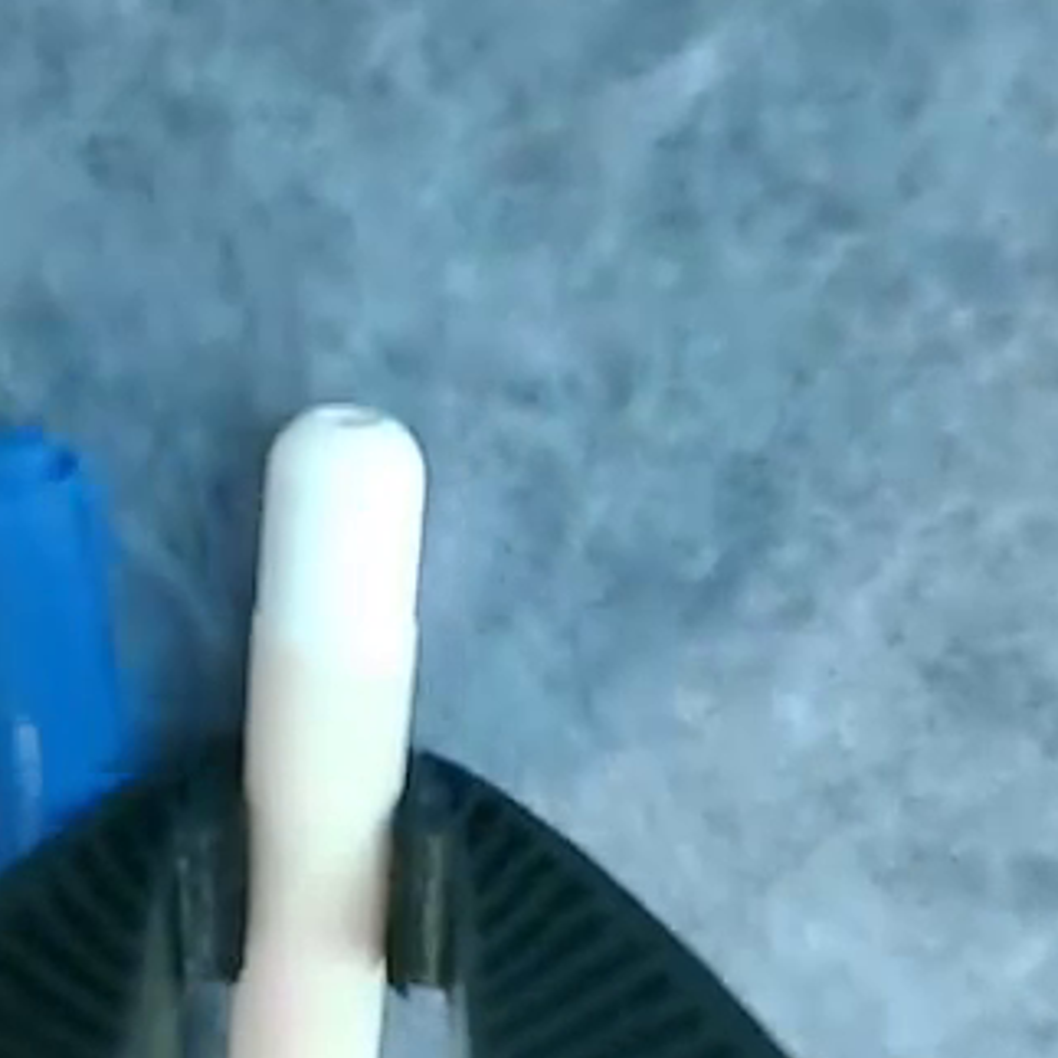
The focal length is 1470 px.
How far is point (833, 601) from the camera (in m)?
0.11
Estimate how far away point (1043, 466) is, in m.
0.11
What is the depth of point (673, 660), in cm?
11.6
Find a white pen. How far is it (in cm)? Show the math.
Pixel: (322, 709)
Endpoints: (249, 849), (387, 857)
Apparent size = √((387 - 249)² + (857 - 849)²) = 138 px
Physical size ≈ 1.1 cm
Depth = focal length · physical size / apparent size = 1470 · 1.1 / 138 = 11.7 cm
